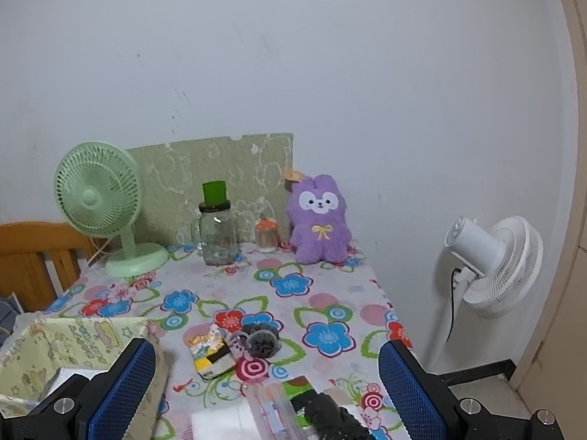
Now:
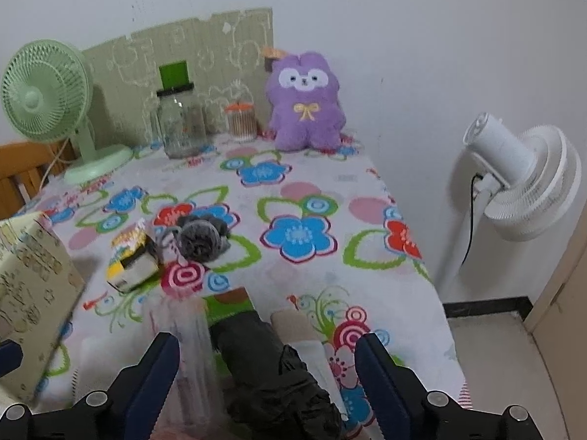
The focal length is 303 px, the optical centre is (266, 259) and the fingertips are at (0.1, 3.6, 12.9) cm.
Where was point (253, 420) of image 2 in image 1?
out of view
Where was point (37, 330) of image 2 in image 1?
[150, 408]
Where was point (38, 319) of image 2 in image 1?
[151, 400]
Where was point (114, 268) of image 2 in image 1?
[202, 362]
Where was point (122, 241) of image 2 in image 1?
[201, 341]
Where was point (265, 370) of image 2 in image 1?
[335, 419]
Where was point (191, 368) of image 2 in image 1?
[287, 424]
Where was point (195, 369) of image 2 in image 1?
[290, 424]
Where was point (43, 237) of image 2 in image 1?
[151, 338]
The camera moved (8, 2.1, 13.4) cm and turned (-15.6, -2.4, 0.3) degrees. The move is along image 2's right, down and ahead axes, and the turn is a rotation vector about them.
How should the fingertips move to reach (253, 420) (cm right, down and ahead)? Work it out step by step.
Same point in image 1: out of view, so can't triangulate
Estimated depth ≈ 13.2 cm
Right of the camera ≈ -0.6 cm
Down from the camera ≈ 7.8 cm
From the fingertips = (right, down, depth) - fingertips = (-0.6, 7.8, 13.2) - (0.1, 3.6, 12.9) = (-0.7, 4.2, 0.3) cm
Between the fingers? no
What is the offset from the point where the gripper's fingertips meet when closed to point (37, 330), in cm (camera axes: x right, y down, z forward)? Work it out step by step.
Same point in image 1: (150, 408)
Lens distortion: too large to triangulate
Estimated depth ≈ 20.0 cm
Right of the camera ≈ -19.7 cm
Down from the camera ≈ 6.1 cm
From the fingertips = (right, down, depth) - fingertips = (-19.7, 6.1, 20.0) - (0.1, 3.6, 12.9) = (-19.8, 2.5, 7.1) cm
Between the fingers? no
